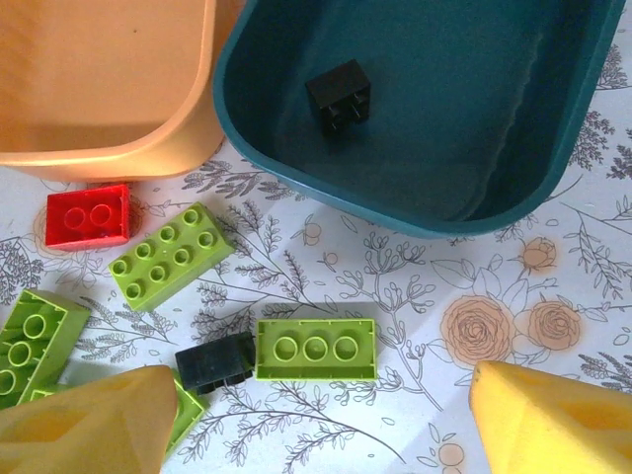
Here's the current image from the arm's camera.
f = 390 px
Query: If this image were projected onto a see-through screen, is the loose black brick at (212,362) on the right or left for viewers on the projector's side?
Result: left
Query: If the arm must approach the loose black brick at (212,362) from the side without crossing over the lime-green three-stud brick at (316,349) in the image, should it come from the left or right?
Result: left
